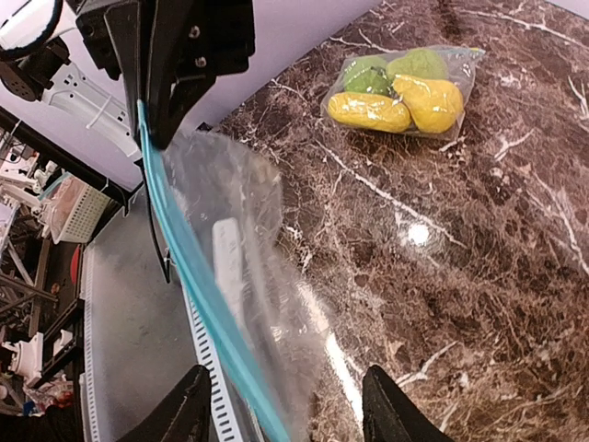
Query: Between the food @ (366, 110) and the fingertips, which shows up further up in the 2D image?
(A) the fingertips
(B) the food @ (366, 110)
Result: B
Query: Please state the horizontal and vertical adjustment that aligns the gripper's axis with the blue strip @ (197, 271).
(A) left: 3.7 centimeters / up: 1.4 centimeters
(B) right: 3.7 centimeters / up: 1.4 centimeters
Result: A
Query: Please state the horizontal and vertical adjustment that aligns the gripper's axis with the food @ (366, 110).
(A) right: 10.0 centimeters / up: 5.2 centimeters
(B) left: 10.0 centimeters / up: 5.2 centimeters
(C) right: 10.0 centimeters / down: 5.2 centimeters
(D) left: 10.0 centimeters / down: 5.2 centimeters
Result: A
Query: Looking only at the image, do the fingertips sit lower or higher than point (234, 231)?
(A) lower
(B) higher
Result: A
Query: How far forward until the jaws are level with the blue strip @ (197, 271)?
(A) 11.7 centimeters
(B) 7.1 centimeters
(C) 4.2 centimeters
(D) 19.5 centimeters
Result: C
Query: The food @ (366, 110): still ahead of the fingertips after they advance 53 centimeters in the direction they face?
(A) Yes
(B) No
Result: B
